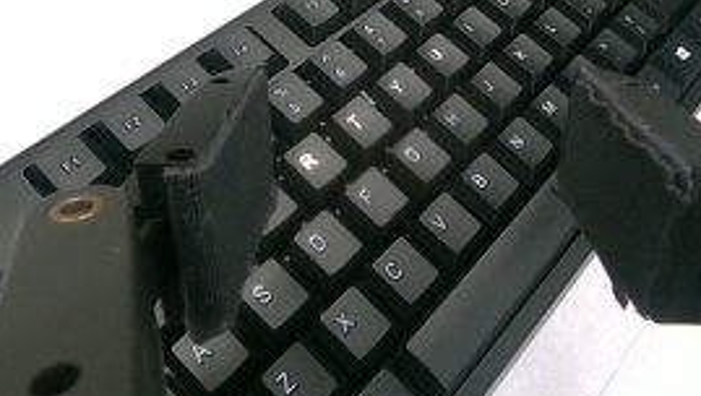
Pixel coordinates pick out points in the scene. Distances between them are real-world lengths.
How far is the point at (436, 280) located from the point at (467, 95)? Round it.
0.06 m
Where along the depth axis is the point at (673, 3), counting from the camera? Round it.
0.20 m
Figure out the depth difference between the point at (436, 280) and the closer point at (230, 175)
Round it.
0.06 m
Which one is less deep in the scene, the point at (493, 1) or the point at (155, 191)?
the point at (155, 191)
